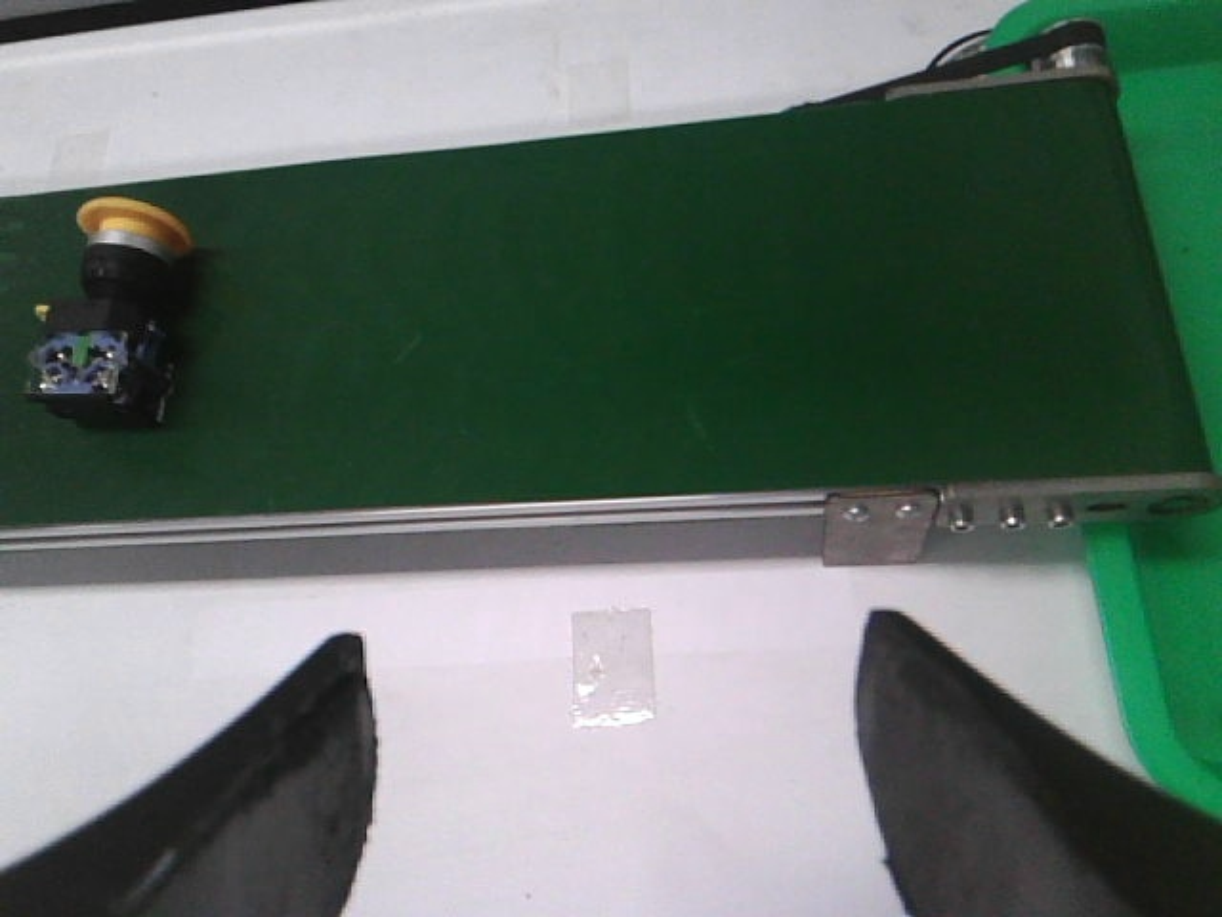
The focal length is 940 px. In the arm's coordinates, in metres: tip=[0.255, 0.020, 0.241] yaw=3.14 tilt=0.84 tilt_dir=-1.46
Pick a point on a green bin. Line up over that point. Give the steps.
Green bin: at (1165, 572)
Going straight down, the gripper lands at: (718, 837)
Error right in the image ≈ 0.159 m
Error up in the image ≈ 0.080 m
Image right, in the arm's axes = (cos(yaw), sin(yaw)) = (cos(3.14), sin(3.14)) = (-1.000, 0.002)
Image up, in the arm's axes = (-sin(yaw), cos(yaw)) = (-0.002, -1.000)
Move = error right * image right + error up * image up = 0.159 * (-1.000, 0.002) + 0.080 * (-0.002, -1.000) = (-0.159, -0.080) m
Goal = tip + move = (0.255, 0.020) + (-0.159, -0.080) = (0.096, -0.060) m
Length of the move = sqrt((-0.159)^2 + (-0.080)^2) = 0.178 m
Lined up before the move (within 0.02 m)? 0.178 >= 0.02, so no
